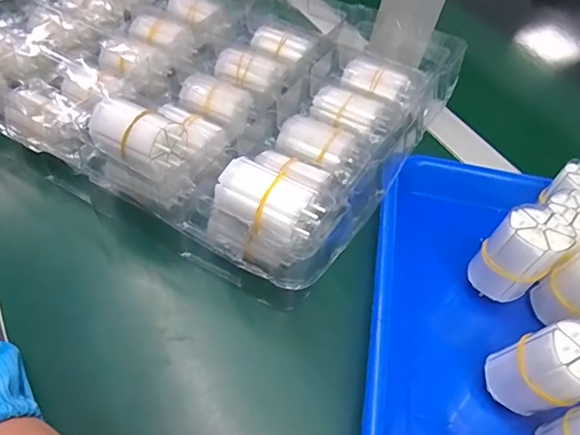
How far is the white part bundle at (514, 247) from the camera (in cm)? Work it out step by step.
Edges: (557, 214), (480, 295)
Real size ≈ 7.4 cm
Size in the image = √((557 - 480)² + (295 - 214)²) = 112 px
Focal length ≈ 440 px
Depth = focal length × real size / size in the image = 440 × 7.4 / 112 = 29.1 cm
